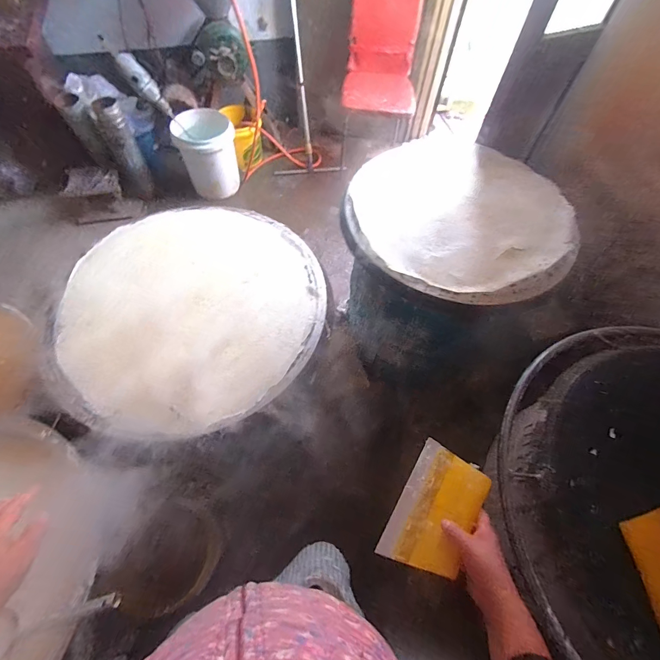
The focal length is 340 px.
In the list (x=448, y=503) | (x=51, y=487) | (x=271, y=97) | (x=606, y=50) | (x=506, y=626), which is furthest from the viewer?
(x=271, y=97)

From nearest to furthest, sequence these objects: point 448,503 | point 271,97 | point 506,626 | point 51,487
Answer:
point 506,626
point 448,503
point 51,487
point 271,97

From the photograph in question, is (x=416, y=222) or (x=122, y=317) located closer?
(x=122, y=317)

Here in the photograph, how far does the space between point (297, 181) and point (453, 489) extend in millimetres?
2078

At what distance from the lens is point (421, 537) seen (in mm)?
515

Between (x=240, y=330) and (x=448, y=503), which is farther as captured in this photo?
(x=240, y=330)

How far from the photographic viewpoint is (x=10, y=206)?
1810mm

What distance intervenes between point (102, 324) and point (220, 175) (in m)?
1.51

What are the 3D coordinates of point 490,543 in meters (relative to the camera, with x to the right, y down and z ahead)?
(0.218, 0.290, 0.457)

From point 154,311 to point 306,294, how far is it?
1.118 feet

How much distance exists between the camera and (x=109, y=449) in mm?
619

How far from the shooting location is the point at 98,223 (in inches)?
72.16

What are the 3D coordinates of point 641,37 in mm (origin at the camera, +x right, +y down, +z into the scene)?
(939, -880, 1013)

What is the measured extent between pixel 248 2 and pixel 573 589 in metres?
2.80

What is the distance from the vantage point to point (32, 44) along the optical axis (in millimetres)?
1490

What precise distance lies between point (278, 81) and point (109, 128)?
119.7 cm

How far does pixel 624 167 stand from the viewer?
3.584 ft

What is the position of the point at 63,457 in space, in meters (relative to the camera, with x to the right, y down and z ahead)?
(-0.512, 0.245, 0.647)

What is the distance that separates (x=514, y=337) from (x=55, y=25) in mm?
2479

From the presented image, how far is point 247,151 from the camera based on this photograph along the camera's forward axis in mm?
2075

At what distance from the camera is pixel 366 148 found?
2102 mm

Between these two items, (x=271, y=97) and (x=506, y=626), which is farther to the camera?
(x=271, y=97)

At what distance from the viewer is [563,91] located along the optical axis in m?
1.17
